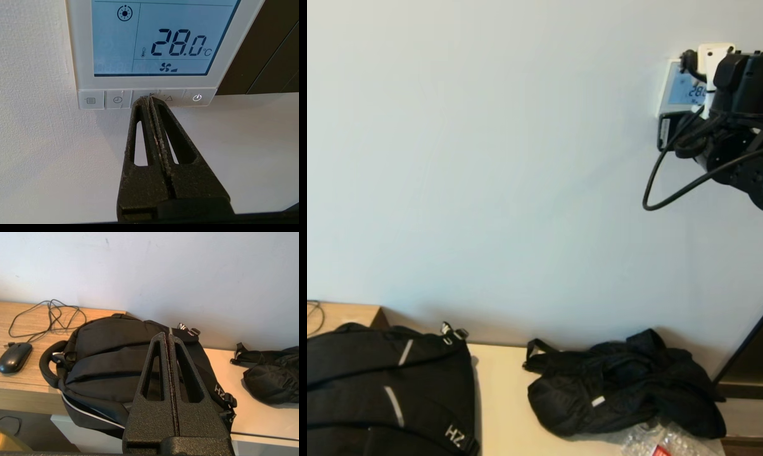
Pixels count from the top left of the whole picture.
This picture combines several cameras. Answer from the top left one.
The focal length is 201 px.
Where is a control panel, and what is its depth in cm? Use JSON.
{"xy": [149, 82], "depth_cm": 11.2}
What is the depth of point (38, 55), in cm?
11.3
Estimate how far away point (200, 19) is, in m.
0.090
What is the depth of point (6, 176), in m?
0.193
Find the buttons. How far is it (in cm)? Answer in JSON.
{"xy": [117, 100], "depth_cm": 11.9}
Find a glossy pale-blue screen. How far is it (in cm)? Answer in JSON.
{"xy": [156, 37], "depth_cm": 9.3}
